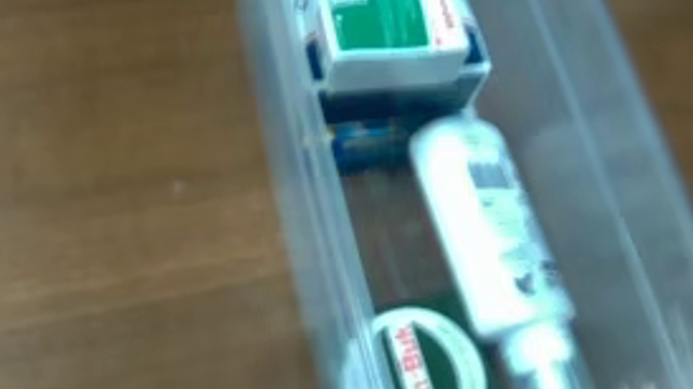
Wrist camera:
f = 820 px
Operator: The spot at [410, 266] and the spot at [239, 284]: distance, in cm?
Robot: Just about 7.7 cm.
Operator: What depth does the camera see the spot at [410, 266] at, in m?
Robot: 0.368 m, roughly.
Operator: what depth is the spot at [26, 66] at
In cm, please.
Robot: Looks like 37.2 cm.
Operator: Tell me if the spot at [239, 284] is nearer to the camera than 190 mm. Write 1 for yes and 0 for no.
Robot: 0
